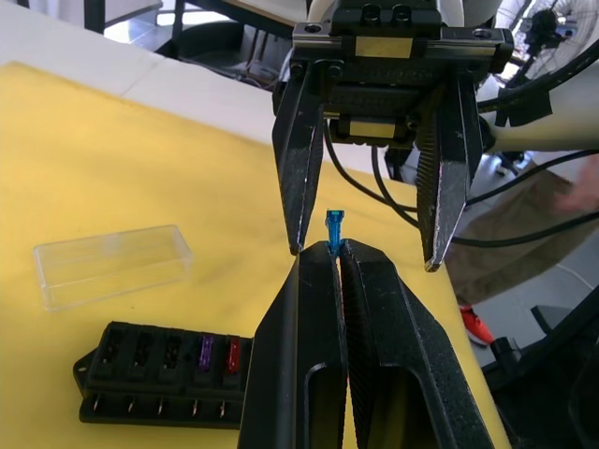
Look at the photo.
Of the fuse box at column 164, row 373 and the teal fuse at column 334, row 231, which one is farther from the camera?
fuse box
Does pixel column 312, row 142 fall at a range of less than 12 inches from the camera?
yep
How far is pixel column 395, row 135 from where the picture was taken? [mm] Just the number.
164
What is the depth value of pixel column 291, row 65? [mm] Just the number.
140
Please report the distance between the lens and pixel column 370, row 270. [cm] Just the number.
7.8
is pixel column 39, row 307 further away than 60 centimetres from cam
nope
